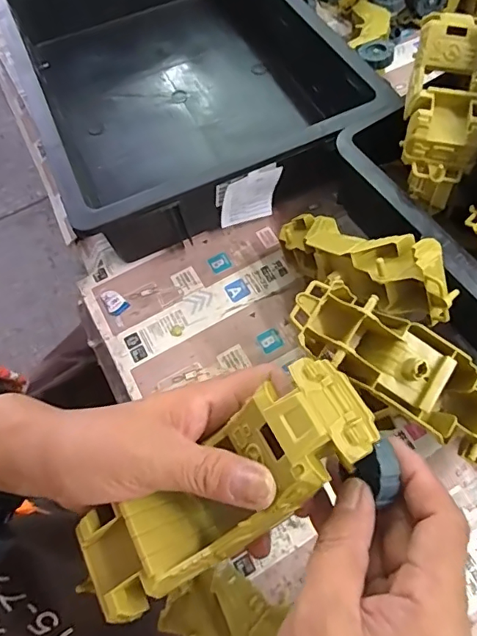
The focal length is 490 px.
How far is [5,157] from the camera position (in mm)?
1630

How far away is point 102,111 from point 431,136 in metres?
0.417

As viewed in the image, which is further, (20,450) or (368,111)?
(368,111)

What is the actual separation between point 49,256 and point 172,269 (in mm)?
1042

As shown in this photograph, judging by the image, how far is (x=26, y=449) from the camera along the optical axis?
0.261m

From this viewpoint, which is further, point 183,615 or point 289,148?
point 289,148

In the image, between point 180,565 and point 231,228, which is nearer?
point 180,565

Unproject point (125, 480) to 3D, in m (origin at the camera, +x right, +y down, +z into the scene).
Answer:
(-0.053, 0.077, 0.244)

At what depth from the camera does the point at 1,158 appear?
163.3 cm

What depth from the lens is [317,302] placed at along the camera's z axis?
1.126 ft

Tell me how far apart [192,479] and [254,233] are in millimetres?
301

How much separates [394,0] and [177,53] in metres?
0.283

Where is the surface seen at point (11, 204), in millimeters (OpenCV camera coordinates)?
(-685, -349, 1515)

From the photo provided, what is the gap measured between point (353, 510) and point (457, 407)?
17.5 cm

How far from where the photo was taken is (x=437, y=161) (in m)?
0.352

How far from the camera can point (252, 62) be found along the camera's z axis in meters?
0.602

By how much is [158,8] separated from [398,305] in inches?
23.87

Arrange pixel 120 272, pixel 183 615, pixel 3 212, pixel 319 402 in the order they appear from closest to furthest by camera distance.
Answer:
pixel 319 402 < pixel 183 615 < pixel 120 272 < pixel 3 212

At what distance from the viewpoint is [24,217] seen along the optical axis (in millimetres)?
1486

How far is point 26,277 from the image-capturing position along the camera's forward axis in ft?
4.512

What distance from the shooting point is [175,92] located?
1.956ft

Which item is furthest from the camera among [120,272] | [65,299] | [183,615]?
[65,299]

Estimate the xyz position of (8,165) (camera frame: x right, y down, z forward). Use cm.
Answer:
(-73.9, -49.7, 160.5)
